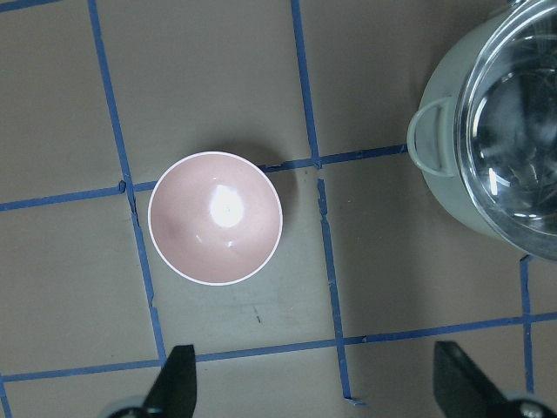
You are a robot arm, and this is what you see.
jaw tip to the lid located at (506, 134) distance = 0.377 meters
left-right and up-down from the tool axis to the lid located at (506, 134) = right 0.228 meters / up 0.109 meters
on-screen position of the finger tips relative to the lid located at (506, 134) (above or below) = below
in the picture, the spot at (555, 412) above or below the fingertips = below
